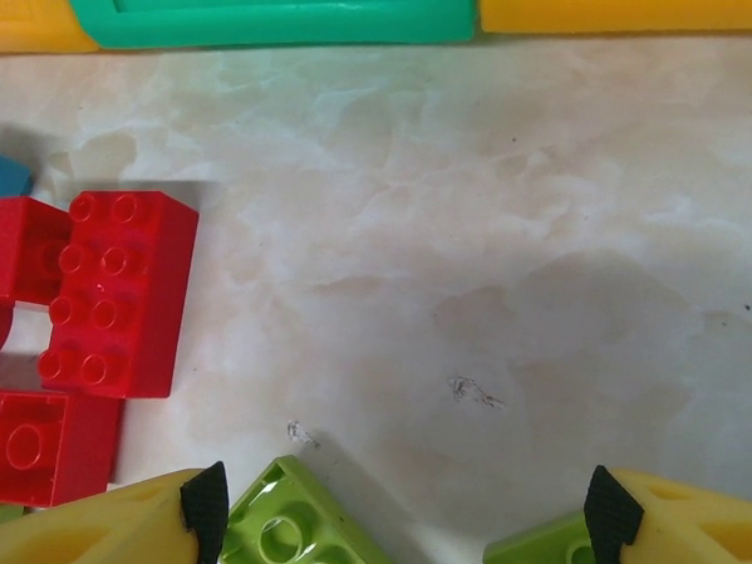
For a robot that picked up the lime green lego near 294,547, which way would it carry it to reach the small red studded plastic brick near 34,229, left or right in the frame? left
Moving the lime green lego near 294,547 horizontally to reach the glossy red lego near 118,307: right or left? left
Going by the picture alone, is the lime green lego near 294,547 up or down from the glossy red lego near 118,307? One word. down
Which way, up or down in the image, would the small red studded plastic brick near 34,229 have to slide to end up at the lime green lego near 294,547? down
